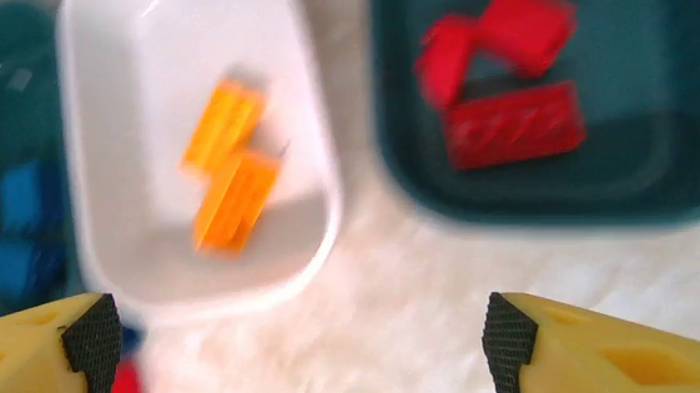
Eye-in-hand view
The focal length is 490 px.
How far off are the gripper fingertips from the white tub near (313, 190)? Tell me briefly. -> My estimate: 8.8 inches.
